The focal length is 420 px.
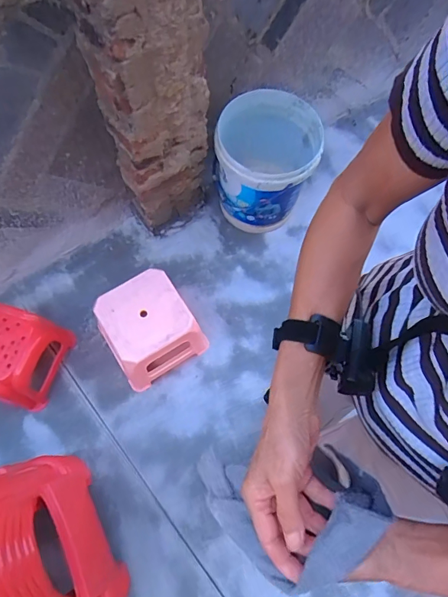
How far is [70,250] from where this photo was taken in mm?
1358

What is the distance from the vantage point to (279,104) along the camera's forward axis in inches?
48.91

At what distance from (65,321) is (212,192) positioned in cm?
65.0

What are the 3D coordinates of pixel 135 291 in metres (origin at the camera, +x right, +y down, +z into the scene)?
(-0.240, -0.018, 1.132)

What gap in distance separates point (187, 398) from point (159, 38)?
90.4 cm

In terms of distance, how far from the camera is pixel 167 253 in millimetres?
1392

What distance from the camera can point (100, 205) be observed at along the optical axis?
1.308 metres

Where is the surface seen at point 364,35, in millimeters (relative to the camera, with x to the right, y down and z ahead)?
(446, -834, 1331)

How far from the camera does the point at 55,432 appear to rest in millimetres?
1201

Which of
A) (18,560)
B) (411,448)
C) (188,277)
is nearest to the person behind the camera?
(411,448)

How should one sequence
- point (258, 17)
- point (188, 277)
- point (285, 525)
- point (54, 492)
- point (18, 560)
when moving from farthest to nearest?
1. point (188, 277)
2. point (258, 17)
3. point (54, 492)
4. point (18, 560)
5. point (285, 525)

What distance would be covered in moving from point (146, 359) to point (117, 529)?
461 millimetres

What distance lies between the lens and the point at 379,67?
58.38 inches

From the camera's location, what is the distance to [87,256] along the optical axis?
4.529ft

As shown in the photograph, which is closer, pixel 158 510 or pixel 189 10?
pixel 189 10

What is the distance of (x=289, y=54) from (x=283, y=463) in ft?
4.004

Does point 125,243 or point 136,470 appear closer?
point 136,470

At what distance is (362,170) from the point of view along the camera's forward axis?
0.364m

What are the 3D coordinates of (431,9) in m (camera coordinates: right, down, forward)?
(0.686, -0.957, 1.391)

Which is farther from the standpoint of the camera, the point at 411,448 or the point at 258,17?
the point at 258,17

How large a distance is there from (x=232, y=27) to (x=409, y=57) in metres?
0.826

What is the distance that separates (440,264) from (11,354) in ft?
3.545

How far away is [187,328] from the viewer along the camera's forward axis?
1.108 metres
